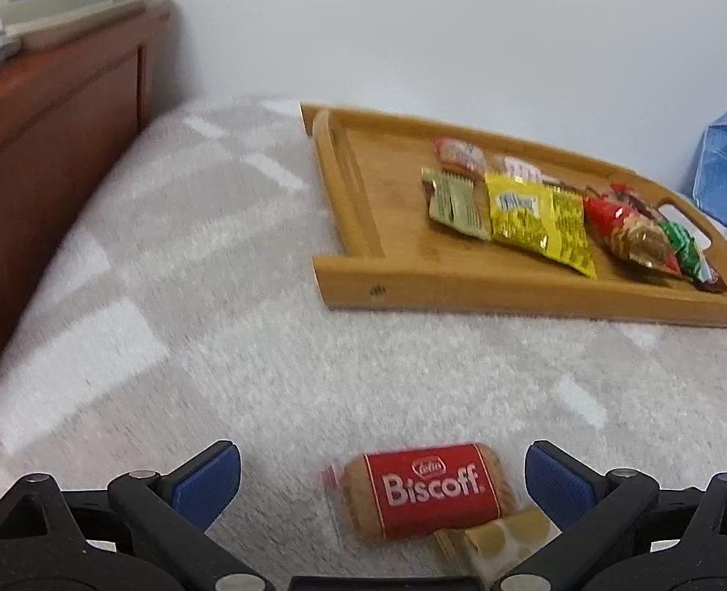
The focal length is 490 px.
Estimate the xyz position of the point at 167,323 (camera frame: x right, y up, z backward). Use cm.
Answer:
(-9.6, -1.3, -22.6)

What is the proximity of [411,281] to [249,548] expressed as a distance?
0.139m

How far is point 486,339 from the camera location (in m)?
0.242

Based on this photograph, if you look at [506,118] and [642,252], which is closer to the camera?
[642,252]

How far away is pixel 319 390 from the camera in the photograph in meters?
0.206

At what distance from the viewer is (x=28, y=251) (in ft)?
0.875

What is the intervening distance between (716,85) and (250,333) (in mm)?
789

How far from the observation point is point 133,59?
15.63 inches

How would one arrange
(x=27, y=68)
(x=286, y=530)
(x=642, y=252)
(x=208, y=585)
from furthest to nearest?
1. (x=642, y=252)
2. (x=27, y=68)
3. (x=286, y=530)
4. (x=208, y=585)

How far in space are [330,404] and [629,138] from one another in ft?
2.205

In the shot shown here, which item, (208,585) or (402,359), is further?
(402,359)

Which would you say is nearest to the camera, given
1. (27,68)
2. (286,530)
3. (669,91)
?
(286,530)

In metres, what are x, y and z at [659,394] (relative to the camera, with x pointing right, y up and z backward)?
(0.167, -0.054, -0.234)

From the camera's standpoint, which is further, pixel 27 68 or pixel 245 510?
pixel 27 68

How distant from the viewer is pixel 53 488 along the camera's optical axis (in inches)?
3.17

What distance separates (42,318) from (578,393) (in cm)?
28.6

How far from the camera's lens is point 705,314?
0.937 ft

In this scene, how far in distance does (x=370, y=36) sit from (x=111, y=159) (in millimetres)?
336

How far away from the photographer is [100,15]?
304 mm

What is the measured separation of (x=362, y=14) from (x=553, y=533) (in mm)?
569

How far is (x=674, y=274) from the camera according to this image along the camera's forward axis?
0.291 metres

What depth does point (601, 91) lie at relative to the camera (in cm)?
59.3

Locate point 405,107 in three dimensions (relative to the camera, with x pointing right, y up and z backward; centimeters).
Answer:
(5.3, 24.7, -60.4)
